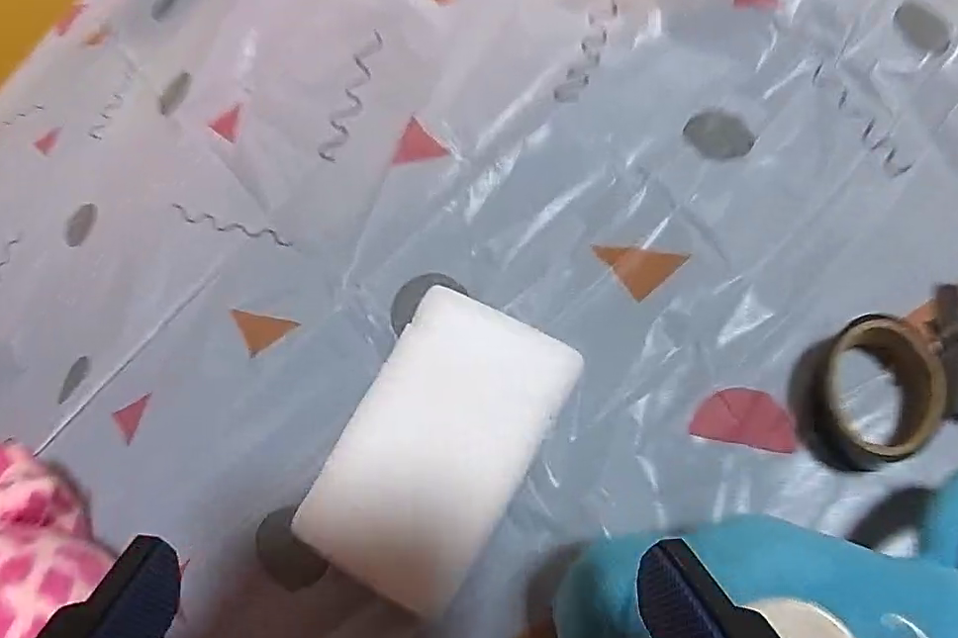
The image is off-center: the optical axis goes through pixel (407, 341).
Using the camera axes x forward, y left, z up, what are the x, y, z coordinates of the pink spotted plush in cm?
=> [17.2, 12.8, -6.4]
